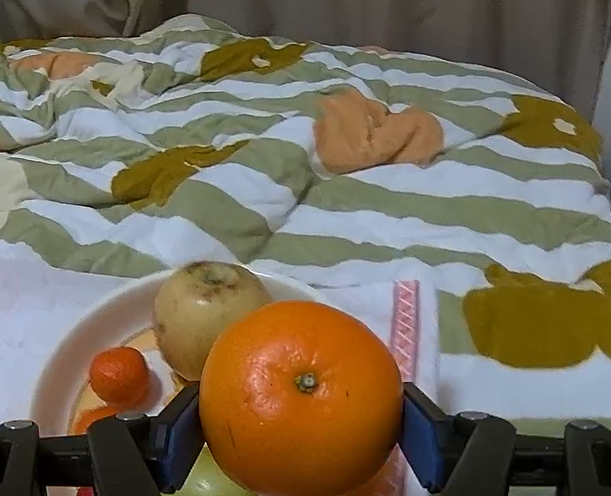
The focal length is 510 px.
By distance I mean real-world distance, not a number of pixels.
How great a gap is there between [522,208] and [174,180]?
1.629 feet

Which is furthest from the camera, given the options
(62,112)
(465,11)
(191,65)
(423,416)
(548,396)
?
(465,11)

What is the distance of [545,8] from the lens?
1087 millimetres

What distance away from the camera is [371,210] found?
718 millimetres

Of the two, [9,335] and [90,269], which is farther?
[90,269]

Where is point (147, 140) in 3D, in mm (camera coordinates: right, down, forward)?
(-268, -184, 832)

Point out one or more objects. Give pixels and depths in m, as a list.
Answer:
- striped floral duvet [222, 171]: 0.695 m

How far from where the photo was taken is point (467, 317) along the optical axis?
47.6 cm

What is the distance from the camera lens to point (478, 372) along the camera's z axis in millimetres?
427

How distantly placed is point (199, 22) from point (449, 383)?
3.709 feet

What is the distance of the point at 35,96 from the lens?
945 mm

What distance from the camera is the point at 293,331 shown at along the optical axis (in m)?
0.120

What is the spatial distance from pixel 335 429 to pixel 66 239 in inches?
26.42

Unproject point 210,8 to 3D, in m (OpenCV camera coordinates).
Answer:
(-0.253, -0.649, 1.262)

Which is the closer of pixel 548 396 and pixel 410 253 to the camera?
pixel 548 396

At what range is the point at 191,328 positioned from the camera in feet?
0.842

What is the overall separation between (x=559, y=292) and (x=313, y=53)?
805mm

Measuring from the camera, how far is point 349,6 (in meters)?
1.215
